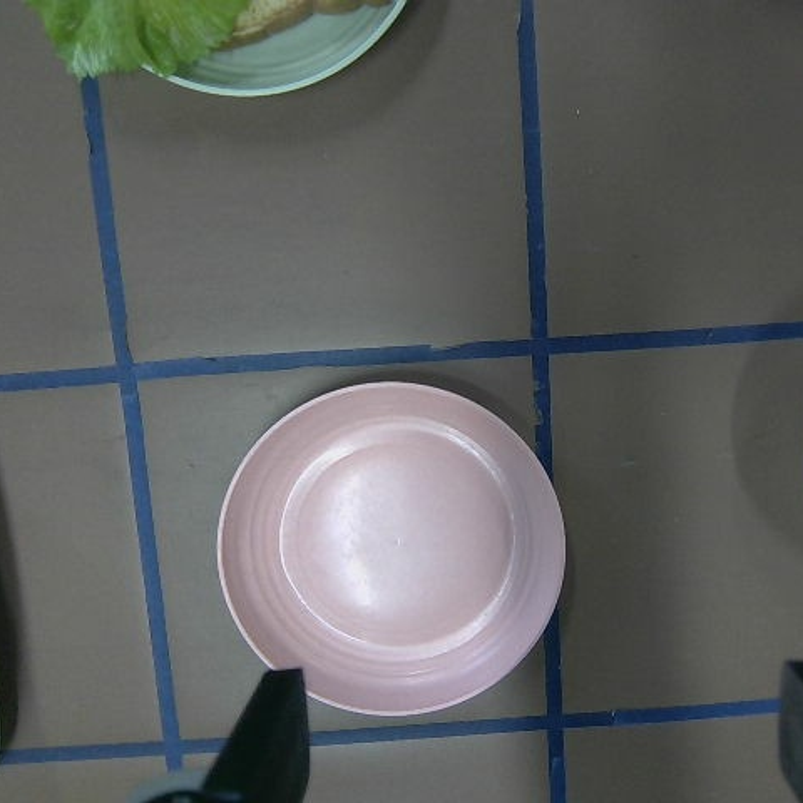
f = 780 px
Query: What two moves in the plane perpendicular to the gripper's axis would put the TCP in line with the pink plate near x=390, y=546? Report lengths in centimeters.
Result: You'd move 6.8 centimeters to the left and 6.4 centimeters down.
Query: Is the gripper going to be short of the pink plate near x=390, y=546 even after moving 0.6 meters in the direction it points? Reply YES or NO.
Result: NO
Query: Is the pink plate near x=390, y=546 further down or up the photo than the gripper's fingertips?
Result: In the photo, the pink plate near x=390, y=546 appears further up.
